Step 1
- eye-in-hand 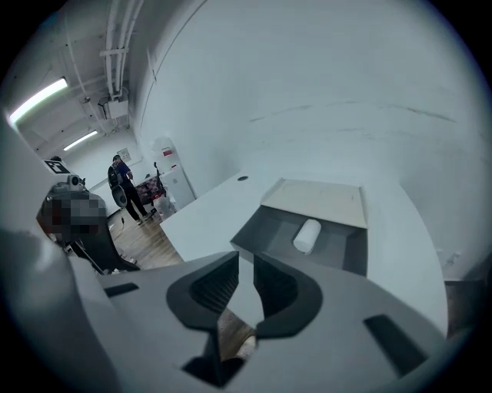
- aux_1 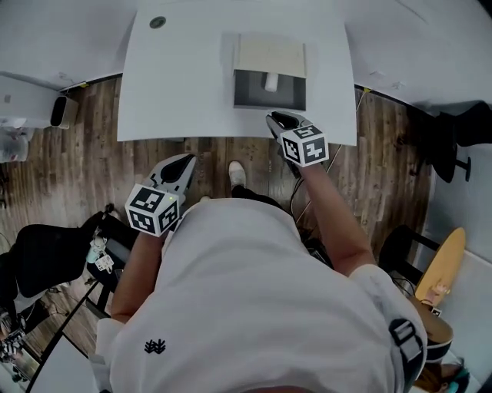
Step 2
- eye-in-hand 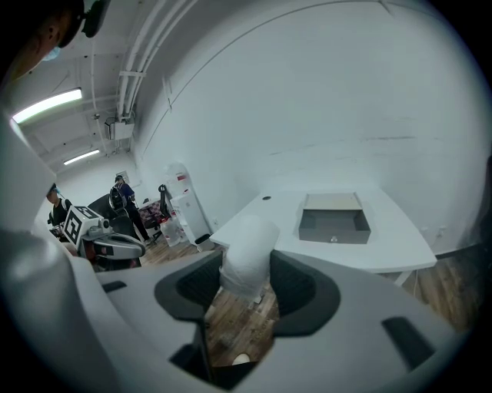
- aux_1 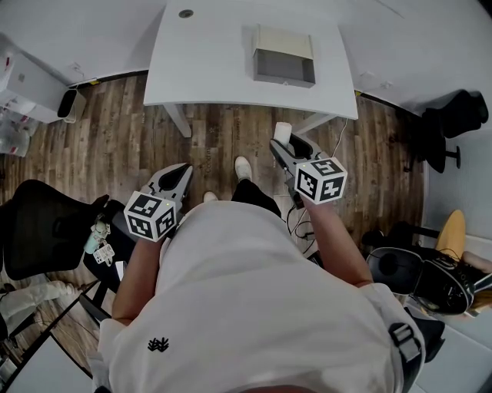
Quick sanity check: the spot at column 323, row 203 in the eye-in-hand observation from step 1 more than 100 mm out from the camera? yep
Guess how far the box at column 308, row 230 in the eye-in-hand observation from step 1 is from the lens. Estimated at 206 mm.
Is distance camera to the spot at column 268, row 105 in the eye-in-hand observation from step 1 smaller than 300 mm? nope
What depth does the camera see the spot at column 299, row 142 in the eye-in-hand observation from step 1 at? I'd estimate 479 mm.
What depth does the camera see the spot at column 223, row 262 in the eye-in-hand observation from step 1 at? Roughly 83 mm.
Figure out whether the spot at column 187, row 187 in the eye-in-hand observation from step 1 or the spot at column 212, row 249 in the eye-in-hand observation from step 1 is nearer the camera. The spot at column 212, row 249 in the eye-in-hand observation from step 1, it seems.
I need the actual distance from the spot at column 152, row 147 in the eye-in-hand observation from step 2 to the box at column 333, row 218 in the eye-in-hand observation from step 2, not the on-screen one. About 3108 mm, straight-line.
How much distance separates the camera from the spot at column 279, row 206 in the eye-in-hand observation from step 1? The camera is 262 mm from the spot at column 279, row 206 in the eye-in-hand observation from step 1.
